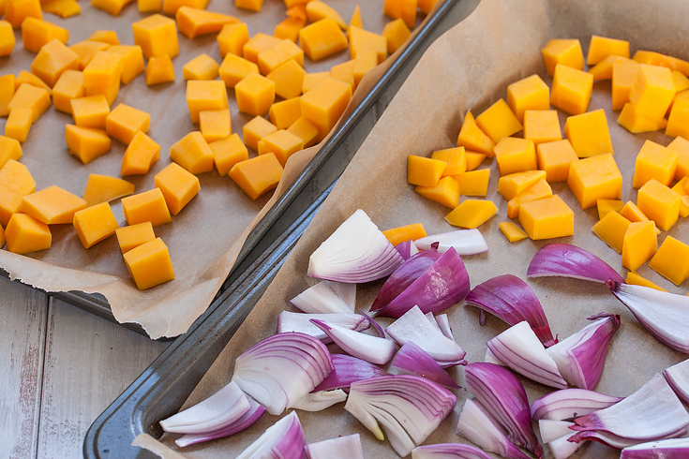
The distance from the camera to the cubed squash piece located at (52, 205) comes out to 53 cm.
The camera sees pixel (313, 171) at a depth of 52 cm.
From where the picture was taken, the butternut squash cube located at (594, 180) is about 51 cm away.
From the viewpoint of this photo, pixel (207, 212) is 54 cm away.
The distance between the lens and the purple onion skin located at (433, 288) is 47 cm.
